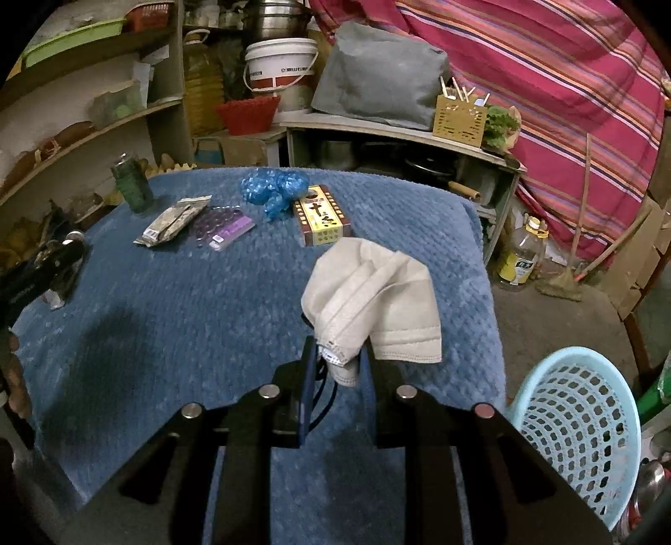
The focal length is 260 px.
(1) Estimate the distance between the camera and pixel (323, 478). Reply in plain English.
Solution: The z-distance from the camera to pixel (323, 478) is 0.127 meters.
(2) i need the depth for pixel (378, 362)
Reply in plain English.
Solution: The distance from the camera to pixel (378, 362) is 0.097 meters.
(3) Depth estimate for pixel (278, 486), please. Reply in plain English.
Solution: From the look of it, pixel (278, 486) is 0.121 meters from the camera.
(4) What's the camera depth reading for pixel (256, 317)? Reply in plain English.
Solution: The estimated depth of pixel (256, 317) from the camera is 0.227 meters.
